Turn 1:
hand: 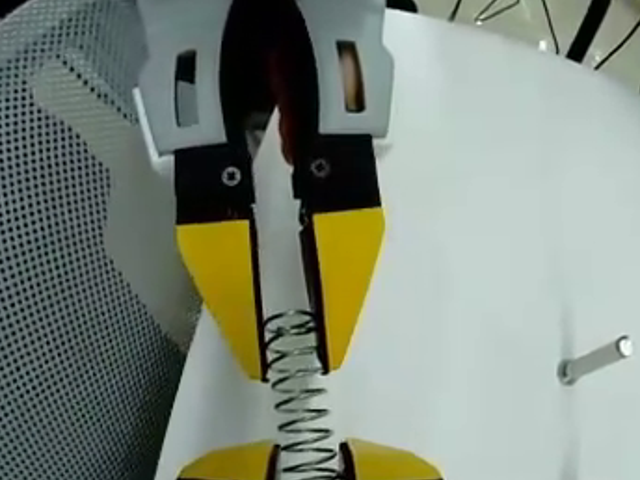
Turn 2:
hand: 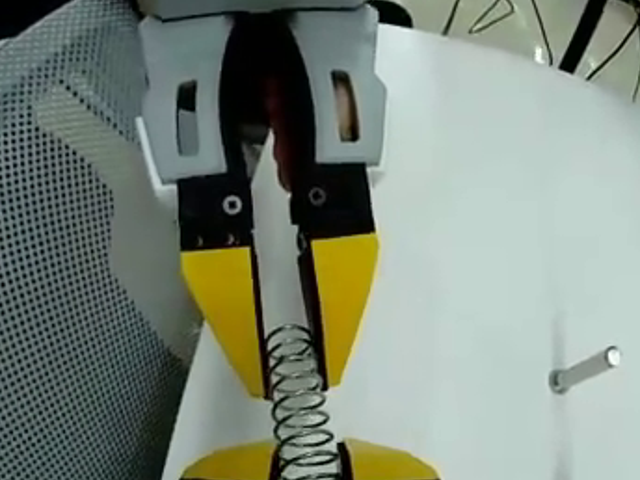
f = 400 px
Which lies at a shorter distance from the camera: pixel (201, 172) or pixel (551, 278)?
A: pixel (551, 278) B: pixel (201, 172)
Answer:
B
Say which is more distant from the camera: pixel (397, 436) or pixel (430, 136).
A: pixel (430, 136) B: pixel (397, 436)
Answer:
A
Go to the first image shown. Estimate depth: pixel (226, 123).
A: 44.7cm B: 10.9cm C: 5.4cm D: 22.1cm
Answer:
B
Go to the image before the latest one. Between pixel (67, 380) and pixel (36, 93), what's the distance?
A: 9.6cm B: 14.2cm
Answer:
B
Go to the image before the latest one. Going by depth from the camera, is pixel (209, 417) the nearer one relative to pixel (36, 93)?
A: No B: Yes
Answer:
A
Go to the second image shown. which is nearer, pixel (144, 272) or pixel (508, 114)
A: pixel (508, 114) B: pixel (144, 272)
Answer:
B
